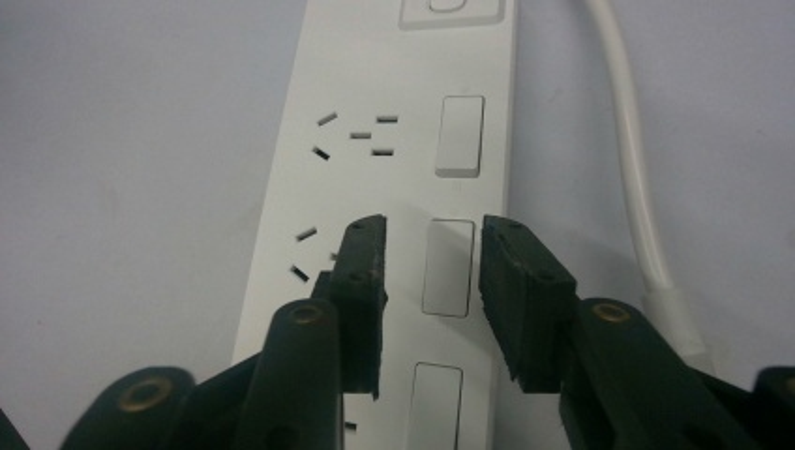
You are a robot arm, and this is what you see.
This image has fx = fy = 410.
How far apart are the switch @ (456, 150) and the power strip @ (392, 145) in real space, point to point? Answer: The power strip @ (392, 145) lies at a distance from the switch @ (456, 150) of about 2.2 cm.
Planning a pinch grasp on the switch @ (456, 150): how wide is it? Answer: The width of the switch @ (456, 150) is 1.3 cm.
